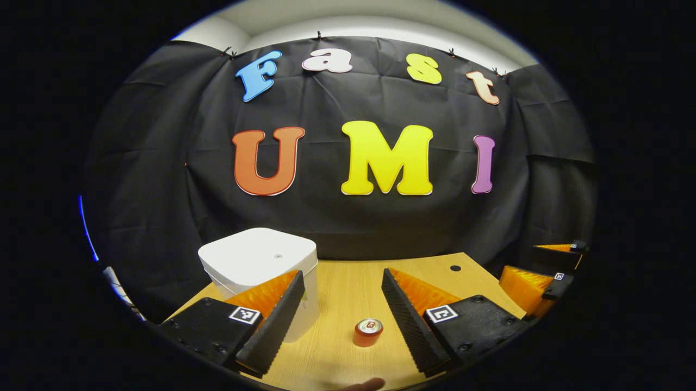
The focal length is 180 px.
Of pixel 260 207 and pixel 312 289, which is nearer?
pixel 312 289

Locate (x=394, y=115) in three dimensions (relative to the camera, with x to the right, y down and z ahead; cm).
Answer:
(17.9, -35.6, 56.9)

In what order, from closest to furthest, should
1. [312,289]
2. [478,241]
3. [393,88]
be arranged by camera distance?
[312,289] → [393,88] → [478,241]

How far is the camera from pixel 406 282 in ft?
0.368

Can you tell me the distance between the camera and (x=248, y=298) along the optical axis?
82mm

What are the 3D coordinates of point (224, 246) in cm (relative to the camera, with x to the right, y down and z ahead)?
(-25.4, 11.2, 28.3)

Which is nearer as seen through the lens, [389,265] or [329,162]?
[329,162]

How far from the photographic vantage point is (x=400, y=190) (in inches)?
23.26

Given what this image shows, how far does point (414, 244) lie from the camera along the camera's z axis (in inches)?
26.28

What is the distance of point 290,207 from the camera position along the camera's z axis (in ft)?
2.025

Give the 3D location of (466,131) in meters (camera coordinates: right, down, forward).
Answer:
(0.508, -0.330, 0.560)

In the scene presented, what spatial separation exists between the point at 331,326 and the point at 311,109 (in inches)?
32.19

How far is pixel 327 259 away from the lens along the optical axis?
2.300ft

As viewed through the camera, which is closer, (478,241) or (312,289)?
(312,289)

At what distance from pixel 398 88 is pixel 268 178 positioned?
671mm

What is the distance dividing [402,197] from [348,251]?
322 mm

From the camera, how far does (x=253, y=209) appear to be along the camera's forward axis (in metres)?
0.623

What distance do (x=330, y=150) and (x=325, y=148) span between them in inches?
0.75

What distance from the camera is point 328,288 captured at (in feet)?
1.707

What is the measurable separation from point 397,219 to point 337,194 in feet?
0.797

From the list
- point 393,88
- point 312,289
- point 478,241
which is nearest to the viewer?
point 312,289

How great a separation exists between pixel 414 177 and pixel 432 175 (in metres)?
0.078

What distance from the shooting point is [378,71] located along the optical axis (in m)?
0.560
